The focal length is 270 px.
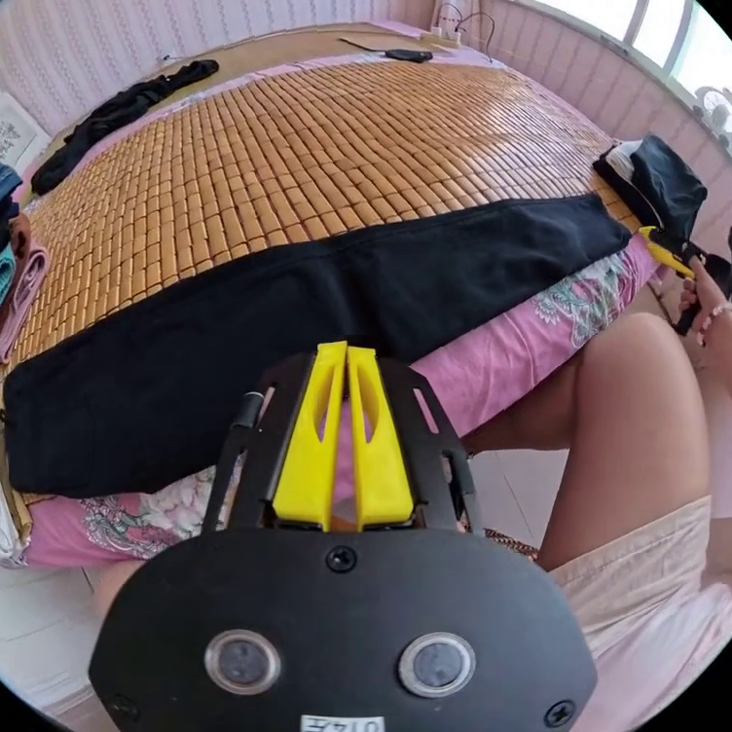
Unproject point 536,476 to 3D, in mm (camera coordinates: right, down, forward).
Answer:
(702, 462, 960)

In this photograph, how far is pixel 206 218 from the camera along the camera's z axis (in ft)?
1.285

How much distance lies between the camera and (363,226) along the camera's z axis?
15.54 inches

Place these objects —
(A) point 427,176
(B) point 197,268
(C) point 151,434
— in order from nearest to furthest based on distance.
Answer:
(C) point 151,434, (B) point 197,268, (A) point 427,176

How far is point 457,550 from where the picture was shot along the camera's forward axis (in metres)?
0.051

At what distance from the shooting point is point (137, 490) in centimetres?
25.8

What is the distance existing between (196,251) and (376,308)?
313mm

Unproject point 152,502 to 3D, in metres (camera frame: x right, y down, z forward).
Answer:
(-0.282, 0.191, 0.274)

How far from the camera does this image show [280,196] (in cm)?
41.2

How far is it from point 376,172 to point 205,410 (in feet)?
1.613

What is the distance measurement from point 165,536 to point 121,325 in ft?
1.023

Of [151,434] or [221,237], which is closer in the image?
[151,434]

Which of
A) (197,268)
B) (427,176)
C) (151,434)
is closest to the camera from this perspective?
(151,434)

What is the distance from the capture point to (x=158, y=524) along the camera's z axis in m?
0.271

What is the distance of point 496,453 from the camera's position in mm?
971

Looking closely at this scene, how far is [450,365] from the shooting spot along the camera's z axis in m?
0.344

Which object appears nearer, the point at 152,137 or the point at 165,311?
the point at 165,311

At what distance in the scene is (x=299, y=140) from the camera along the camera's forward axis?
466 mm

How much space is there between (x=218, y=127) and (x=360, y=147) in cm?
41.8

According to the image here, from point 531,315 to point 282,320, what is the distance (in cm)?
36.2

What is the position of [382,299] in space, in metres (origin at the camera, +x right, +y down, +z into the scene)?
(0.020, -0.083, 0.335)

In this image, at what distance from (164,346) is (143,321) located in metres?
0.066

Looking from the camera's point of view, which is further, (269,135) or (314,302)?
(269,135)
